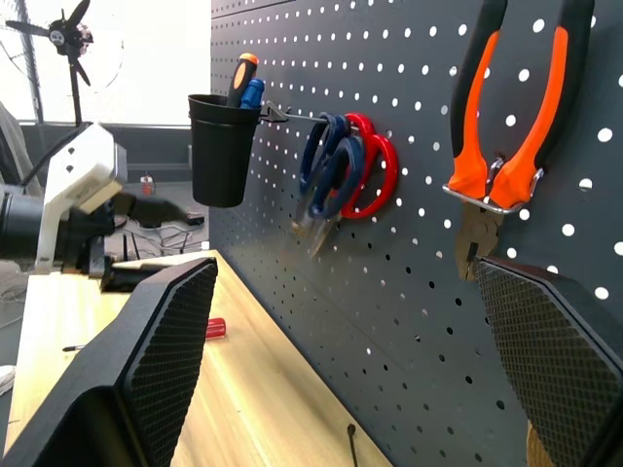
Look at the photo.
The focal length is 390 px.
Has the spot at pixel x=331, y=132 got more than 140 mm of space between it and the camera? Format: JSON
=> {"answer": true}
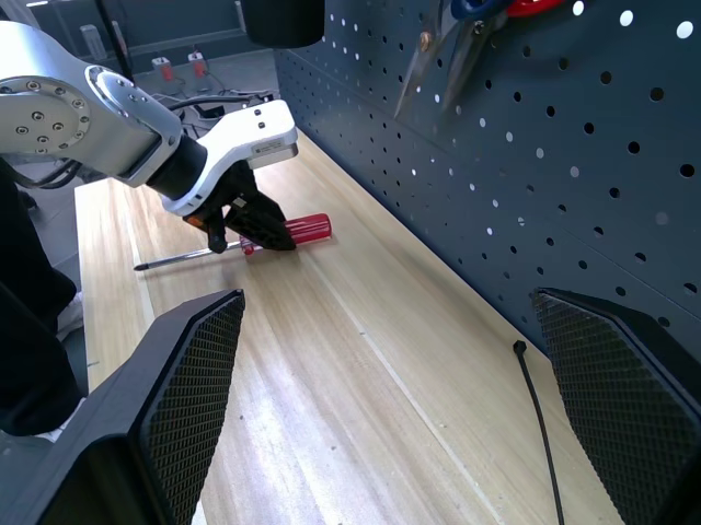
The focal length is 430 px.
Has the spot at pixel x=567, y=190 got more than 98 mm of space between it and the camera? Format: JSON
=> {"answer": true}
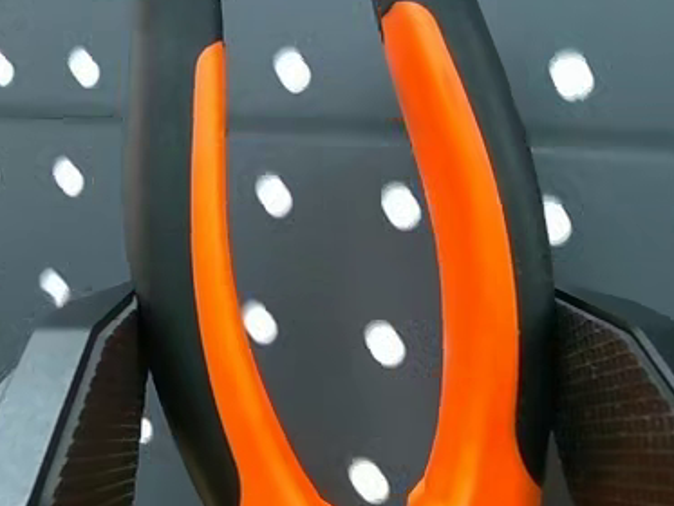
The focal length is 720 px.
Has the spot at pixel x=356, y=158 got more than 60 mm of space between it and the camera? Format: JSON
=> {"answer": true}
